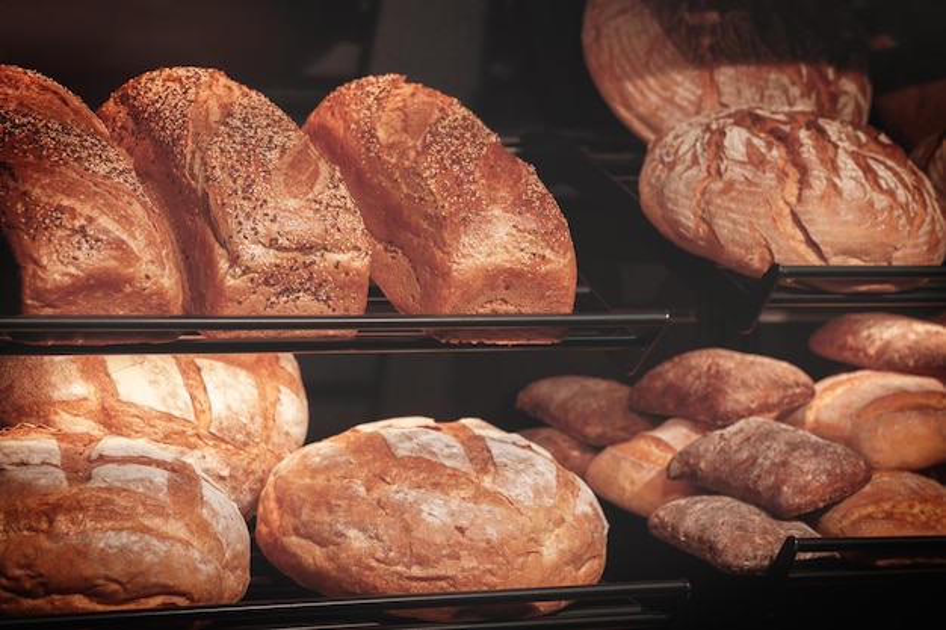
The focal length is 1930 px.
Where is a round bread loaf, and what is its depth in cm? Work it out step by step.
Position in the image: (431, 514)
Opposite edges: (262, 505), (606, 526)
Apparent span = √((606 − 262)² + (526 − 505)²) = 345 px
Actual span ≈ 24.0 cm
Depth = focal length × actual span ÷ apparent span = 1930 × 24.0 ÷ 345 = 134.3 cm
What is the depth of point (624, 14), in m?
1.617
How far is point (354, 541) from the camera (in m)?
1.315
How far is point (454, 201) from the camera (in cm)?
134.3
